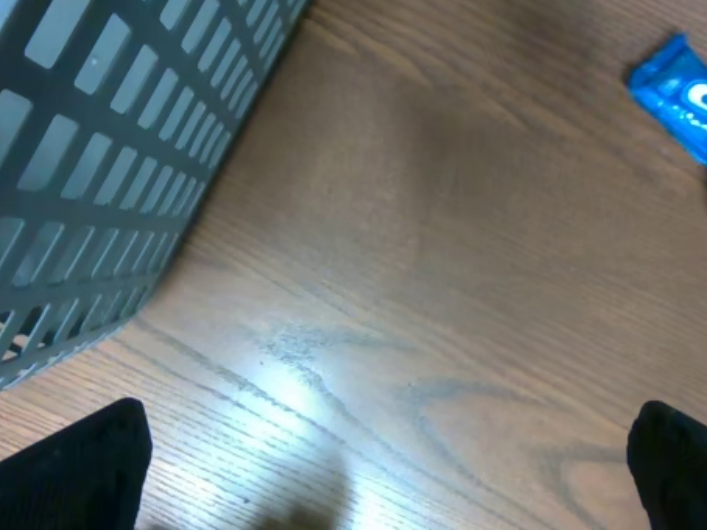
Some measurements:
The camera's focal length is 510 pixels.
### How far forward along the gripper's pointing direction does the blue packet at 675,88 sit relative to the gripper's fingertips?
30.3 centimeters

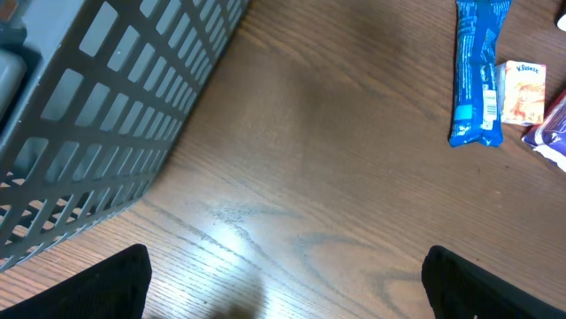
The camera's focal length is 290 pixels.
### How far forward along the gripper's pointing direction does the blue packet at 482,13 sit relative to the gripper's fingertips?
33.2 centimeters

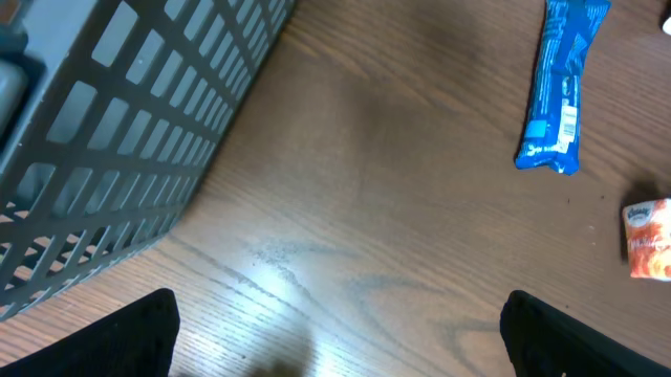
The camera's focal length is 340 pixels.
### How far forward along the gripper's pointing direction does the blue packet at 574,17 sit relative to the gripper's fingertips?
32.9 centimeters

